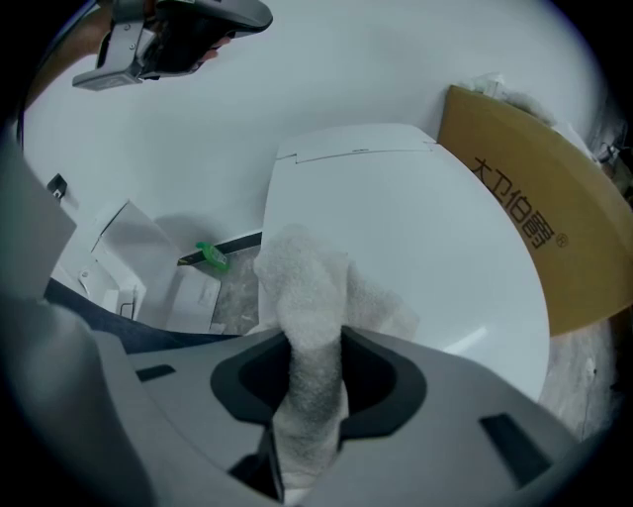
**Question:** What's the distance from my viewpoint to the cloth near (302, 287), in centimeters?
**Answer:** 10.3 centimeters

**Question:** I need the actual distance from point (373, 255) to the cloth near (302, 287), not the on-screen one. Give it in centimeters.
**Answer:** 9.0 centimeters

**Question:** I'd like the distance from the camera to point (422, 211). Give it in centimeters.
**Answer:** 17.1 centimeters

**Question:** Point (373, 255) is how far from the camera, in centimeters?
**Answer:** 15.5 centimeters

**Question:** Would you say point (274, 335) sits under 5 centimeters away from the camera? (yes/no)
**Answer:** no

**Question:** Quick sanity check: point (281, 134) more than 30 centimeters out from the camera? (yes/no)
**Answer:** yes

